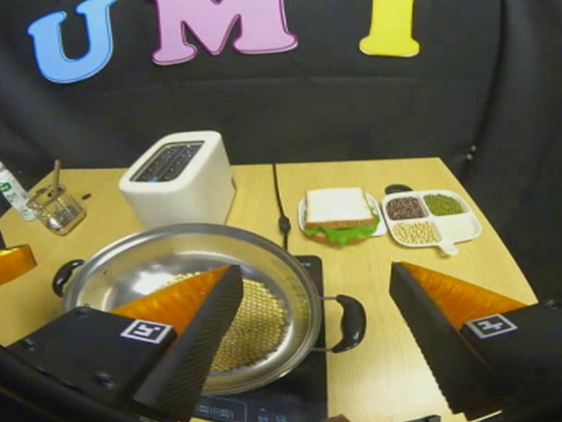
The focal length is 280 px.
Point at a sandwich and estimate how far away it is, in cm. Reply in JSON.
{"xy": [341, 220], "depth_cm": 38.6}
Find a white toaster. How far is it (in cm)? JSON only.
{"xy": [177, 187], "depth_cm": 33.4}
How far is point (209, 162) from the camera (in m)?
0.407
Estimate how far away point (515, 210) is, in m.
0.690
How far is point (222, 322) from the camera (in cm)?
10.6
